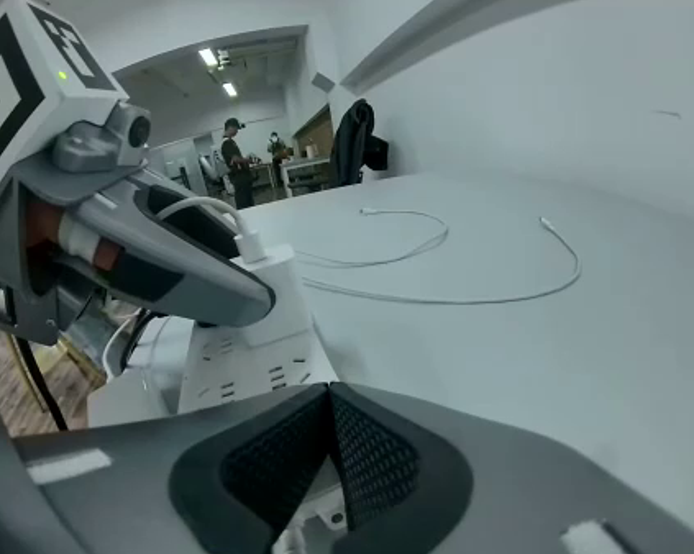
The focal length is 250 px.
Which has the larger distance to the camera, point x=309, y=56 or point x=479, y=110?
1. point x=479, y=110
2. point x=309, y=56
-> 2
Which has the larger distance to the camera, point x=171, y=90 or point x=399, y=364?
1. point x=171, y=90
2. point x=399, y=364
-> 1
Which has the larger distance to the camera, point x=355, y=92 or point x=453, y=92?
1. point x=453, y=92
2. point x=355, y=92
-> 2
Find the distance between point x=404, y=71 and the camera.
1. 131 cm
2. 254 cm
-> 1
